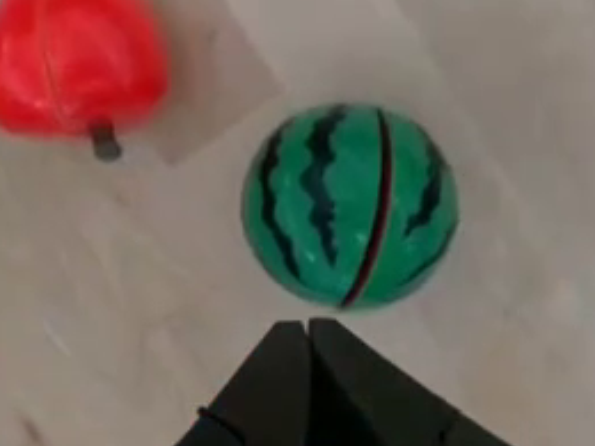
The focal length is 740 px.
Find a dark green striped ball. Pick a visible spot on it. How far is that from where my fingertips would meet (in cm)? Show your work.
Where the fingertips would meet: at (301, 348), depth ≈ 10.9 cm
Dark green striped ball: at (351, 211), depth ≈ 19.2 cm
Forward = object depth − fingertip depth = 19.2 − 10.9 = 8.3 cm
Right of the fingertips ≈ 2.1 cm
Down from the fingertips ≈ -2.1 cm
Total distance = √(forward² + right² + down²) = √(8.3² + 2.1² + (-2.1)²) = 8.8 cm
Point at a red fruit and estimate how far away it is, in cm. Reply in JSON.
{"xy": [72, 56], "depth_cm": 20.8}
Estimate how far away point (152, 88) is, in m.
0.22
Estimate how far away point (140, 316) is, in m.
0.28
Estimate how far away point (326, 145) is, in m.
0.20
